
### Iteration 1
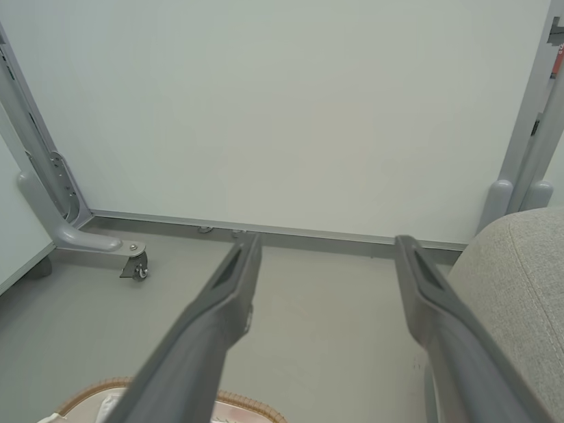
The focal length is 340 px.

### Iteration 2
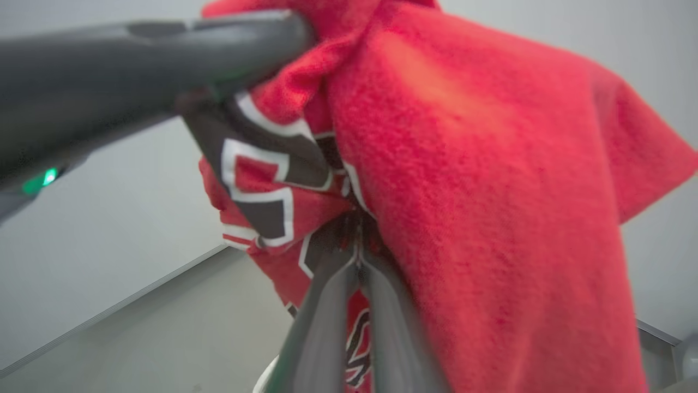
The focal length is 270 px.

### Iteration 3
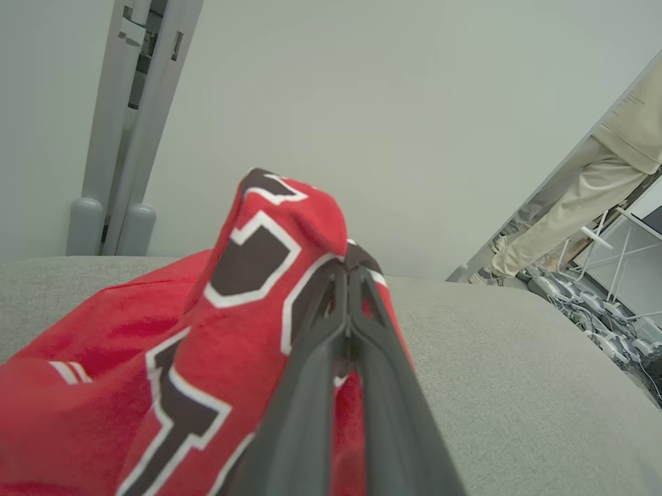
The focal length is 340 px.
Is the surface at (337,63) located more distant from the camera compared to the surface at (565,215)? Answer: no
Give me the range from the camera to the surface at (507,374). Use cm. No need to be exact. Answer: 44
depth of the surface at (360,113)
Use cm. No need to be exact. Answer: 59
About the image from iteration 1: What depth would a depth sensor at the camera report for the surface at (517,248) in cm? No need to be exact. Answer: 31
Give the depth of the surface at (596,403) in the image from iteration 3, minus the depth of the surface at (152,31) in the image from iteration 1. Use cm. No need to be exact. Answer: -9
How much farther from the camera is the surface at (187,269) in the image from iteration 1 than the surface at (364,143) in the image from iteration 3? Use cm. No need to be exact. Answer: 17
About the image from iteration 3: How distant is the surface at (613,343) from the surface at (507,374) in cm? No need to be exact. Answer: 191
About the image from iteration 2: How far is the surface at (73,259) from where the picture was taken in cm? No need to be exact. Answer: 44
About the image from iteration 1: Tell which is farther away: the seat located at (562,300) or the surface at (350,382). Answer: surface at (350,382)
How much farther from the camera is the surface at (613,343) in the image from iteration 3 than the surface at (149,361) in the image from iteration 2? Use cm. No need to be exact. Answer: 127
